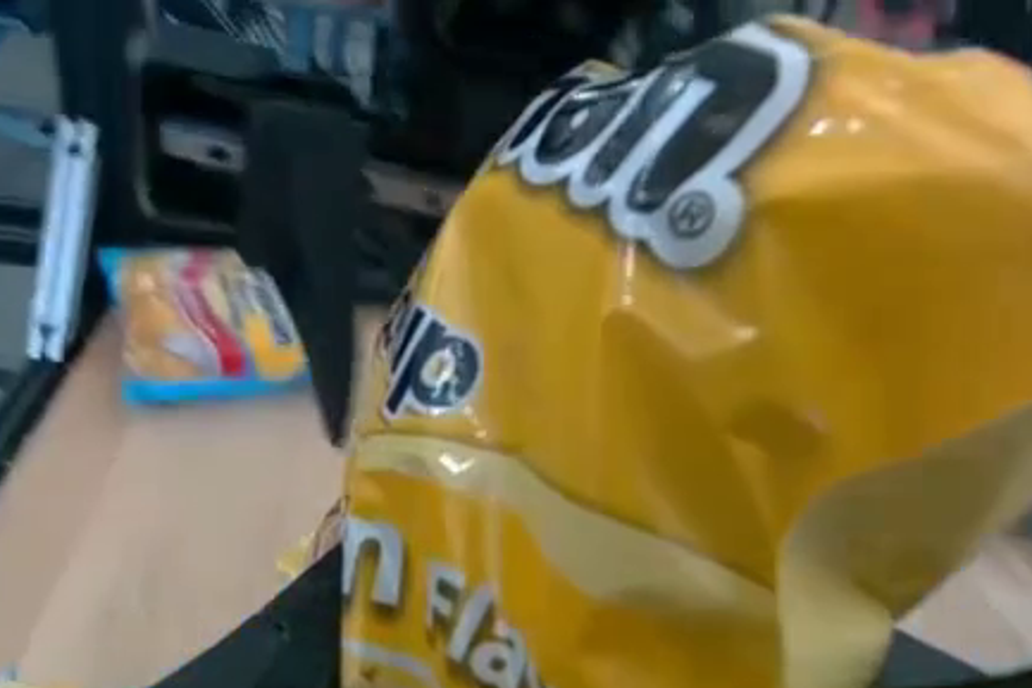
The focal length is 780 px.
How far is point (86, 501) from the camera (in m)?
0.387
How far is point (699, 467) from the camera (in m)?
0.058
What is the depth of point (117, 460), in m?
0.413
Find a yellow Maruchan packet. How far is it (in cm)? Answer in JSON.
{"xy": [756, 355], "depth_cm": 5.5}
